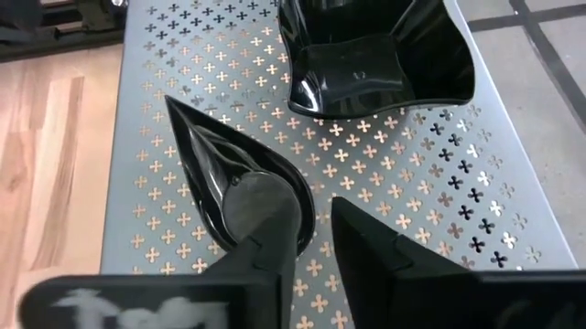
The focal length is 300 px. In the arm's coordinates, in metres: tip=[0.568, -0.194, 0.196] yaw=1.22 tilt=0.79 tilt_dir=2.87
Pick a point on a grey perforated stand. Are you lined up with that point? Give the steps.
Grey perforated stand: pixel (430, 184)
Where the gripper would land if lowered straight down: (319, 228)
Offset right in the image: about 0.059 m
Offset up in the image: about 0.026 m
Image right, in the arm's axes = (cos(yaw), sin(yaw)) = (cos(1.22), sin(1.22)) = (0.344, 0.939)
Image up, in the arm's axes = (-sin(yaw), cos(yaw)) = (-0.939, 0.344)
Move = offset right * image right + offset up * image up = 0.059 * (0.344, 0.939) + 0.026 * (-0.939, 0.344) = (-0.004, 0.064) m
Goal = tip + move = (0.568, -0.194) + (-0.004, 0.064) = (0.564, -0.130) m
Length of the move = sqrt((-0.004)^2 + 0.064^2) = 0.064 m
Lined up (within 0.02 m)? 0.064 >= 0.02, so no
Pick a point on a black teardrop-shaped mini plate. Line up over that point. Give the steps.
Black teardrop-shaped mini plate: pixel (215, 164)
Where the gripper would land if lowered straight down: (319, 228)
Offset right in the image: about -0.047 m
Offset up in the image: about 0.029 m
Image right, in the arm's axes = (cos(yaw), sin(yaw)) = (cos(1.22), sin(1.22)) = (0.344, 0.939)
Image up, in the arm's axes = (-sin(yaw), cos(yaw)) = (-0.939, 0.344)
Move = offset right * image right + offset up * image up = -0.047 * (0.344, 0.939) + 0.029 * (-0.939, 0.344) = (-0.043, -0.034) m
Goal = tip + move = (0.568, -0.194) + (-0.043, -0.034) = (0.525, -0.228) m
Length of the move = sqrt((-0.043)^2 + (-0.034)^2) = 0.055 m
Lined up already (within 0.02 m)? 0.055 >= 0.02, so no
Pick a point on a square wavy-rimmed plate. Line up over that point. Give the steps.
Square wavy-rimmed plate: pixel (380, 55)
Where the gripper would land if lowered straight down: (319, 228)
Offset right in the image: about 0.040 m
Offset up in the image: about 0.103 m
Image right, in the arm's axes = (cos(yaw), sin(yaw)) = (cos(1.22), sin(1.22)) = (0.344, 0.939)
Image up, in the arm's axes = (-sin(yaw), cos(yaw)) = (-0.939, 0.344)
Move = offset right * image right + offset up * image up = 0.040 * (0.344, 0.939) + 0.103 * (-0.939, 0.344) = (-0.083, 0.073) m
Goal = tip + move = (0.568, -0.194) + (-0.083, 0.073) = (0.485, -0.121) m
Length of the move = sqrt((-0.083)^2 + 0.073^2) = 0.111 m
Lined up already (within 0.02 m)? 0.111 >= 0.02, so no
